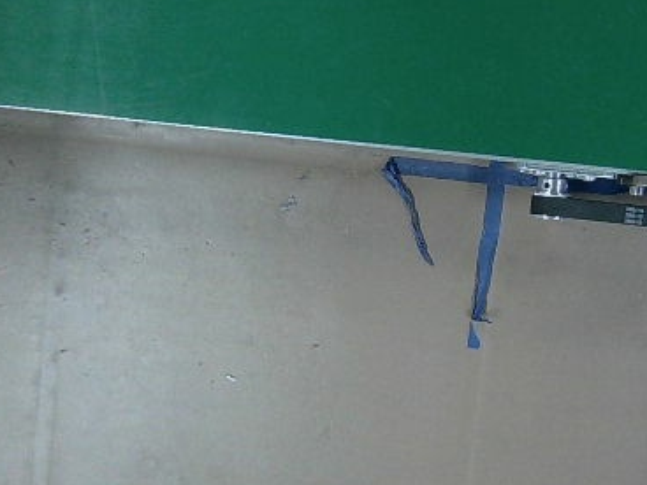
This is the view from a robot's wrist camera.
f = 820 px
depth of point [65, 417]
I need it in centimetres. Close to 49.3 cm.
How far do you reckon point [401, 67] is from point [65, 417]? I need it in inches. Best guess: 11.1 in.
